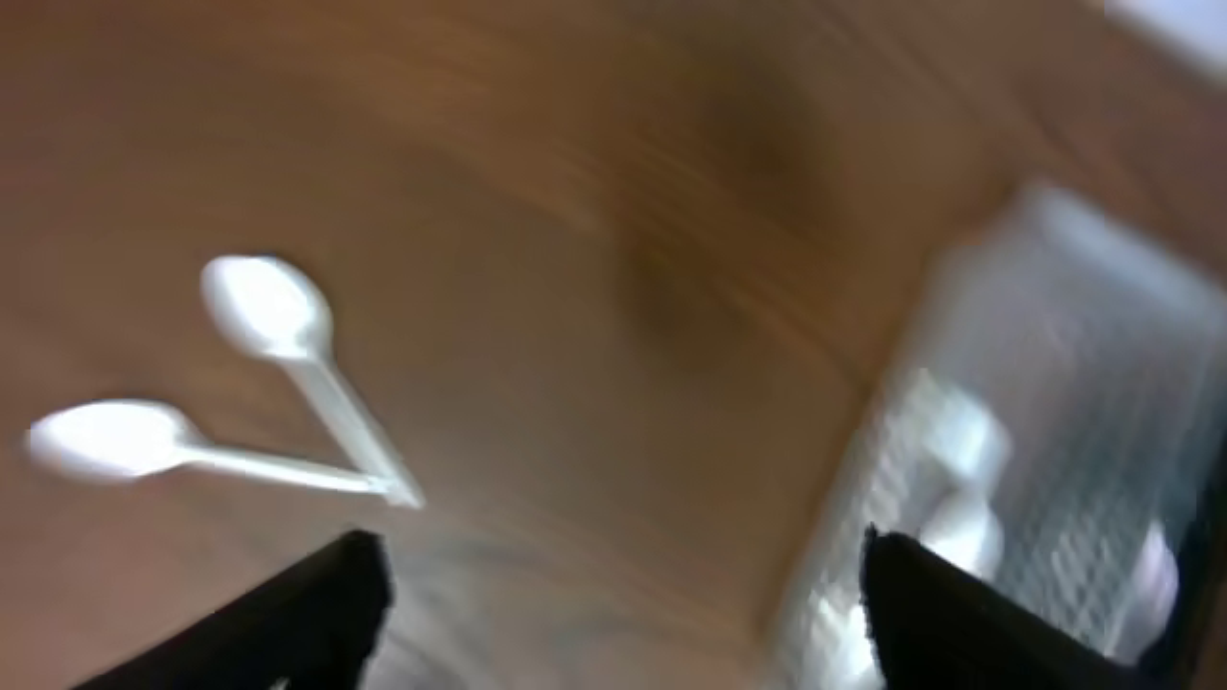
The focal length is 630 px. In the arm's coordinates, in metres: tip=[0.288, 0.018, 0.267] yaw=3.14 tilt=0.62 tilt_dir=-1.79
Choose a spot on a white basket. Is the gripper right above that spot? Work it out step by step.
White basket: at (1074, 405)
Where the gripper would land: (547, 469)
Gap right in the picture: about 0.355 m
Gap up in the picture: about 0.043 m
Picture right, in the arm's axes = (cos(yaw), sin(yaw)) = (cos(3.14), sin(3.14)) = (-1.000, 0.002)
Picture up, in the arm's axes = (-sin(yaw), cos(yaw)) = (-0.002, -1.000)
Move = gap right * picture right + gap up * picture up = 0.355 * (-1.000, 0.002) + 0.043 * (-0.002, -1.000) = (-0.355, -0.042) m
Target = tip + move = (0.288, 0.018) + (-0.355, -0.042) = (-0.067, -0.024) m
Distance to move = sqrt((-0.355)^2 + (-0.042)^2) = 0.357 m
Lined up (within 0.02 m)? 0.357 >= 0.02, so no
